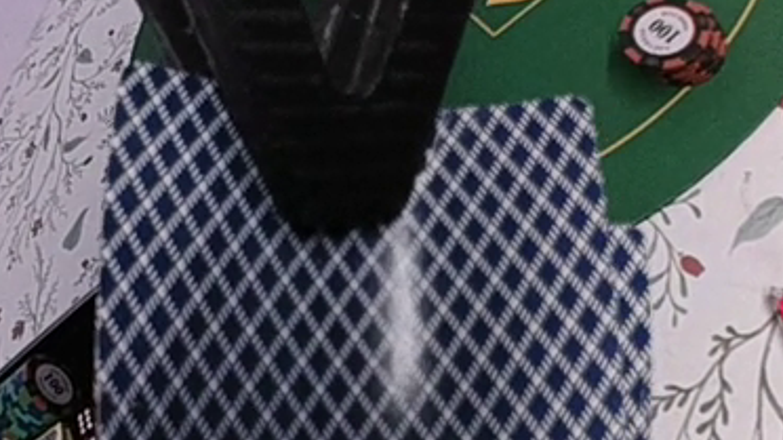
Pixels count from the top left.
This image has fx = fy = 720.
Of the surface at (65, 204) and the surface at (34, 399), the surface at (65, 204) is lower.
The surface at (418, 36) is 21.1 cm above the tabletop.
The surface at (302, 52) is 22.0 cm above the tabletop.
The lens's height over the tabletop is 26.5 cm.
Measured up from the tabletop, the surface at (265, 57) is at 22.3 cm.
